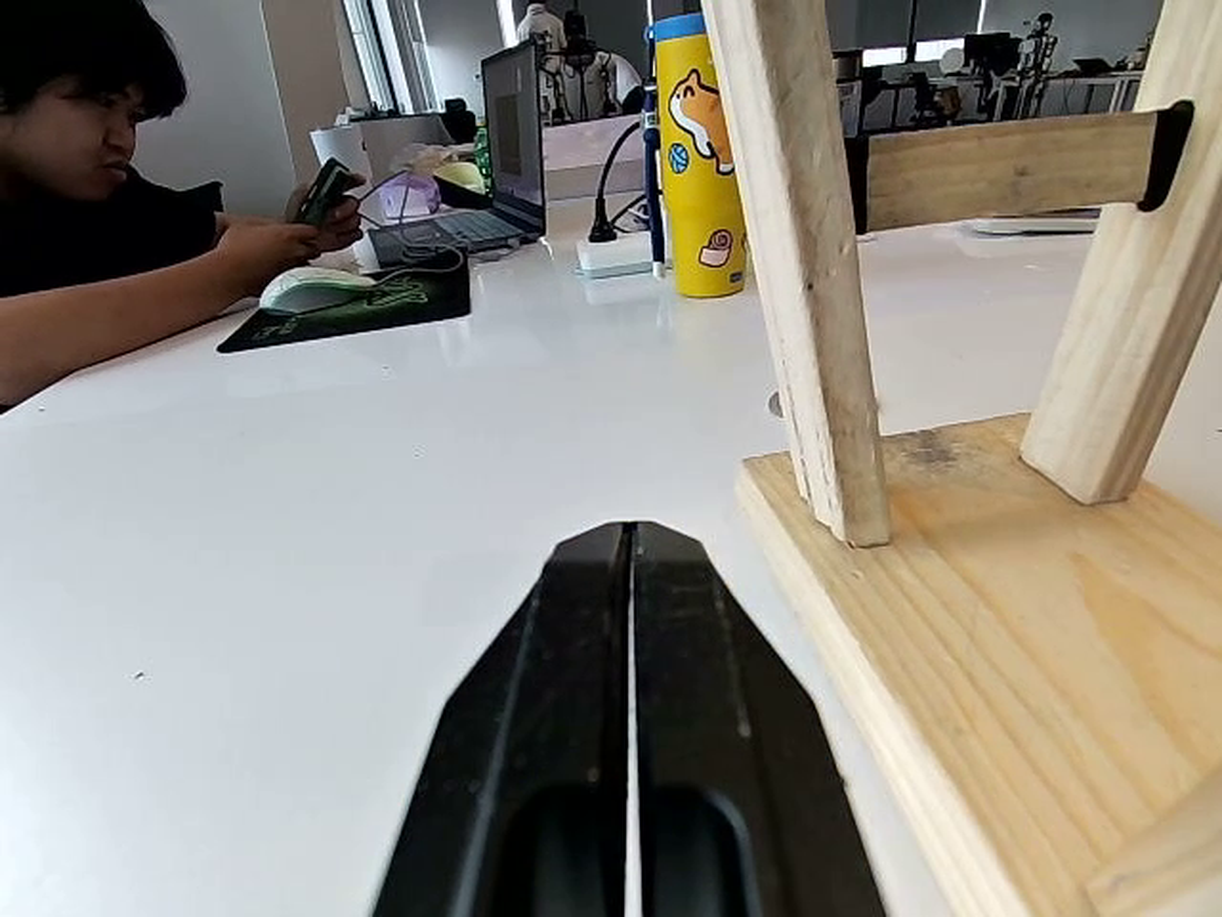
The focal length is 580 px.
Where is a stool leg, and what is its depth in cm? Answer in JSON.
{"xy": [770, 42], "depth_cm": 12.9}
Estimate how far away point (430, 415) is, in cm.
38.1
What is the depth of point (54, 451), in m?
0.390
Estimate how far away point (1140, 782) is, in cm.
10.9
